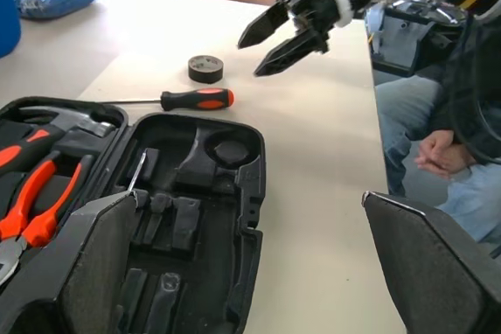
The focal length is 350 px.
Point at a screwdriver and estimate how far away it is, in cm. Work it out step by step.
Pixel: (205, 99)
Edge pixels: (112, 101), (233, 98)
Size in pixels = √((233 − 112)² + (101 − 98)²) = 121 px
Actual size ≈ 15.5 cm
Depth = focal length × actual size ÷ size in pixels = 350 × 15.5 ÷ 121 = 44.8 cm
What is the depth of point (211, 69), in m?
0.481
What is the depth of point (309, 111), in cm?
43.8
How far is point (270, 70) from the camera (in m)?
0.408
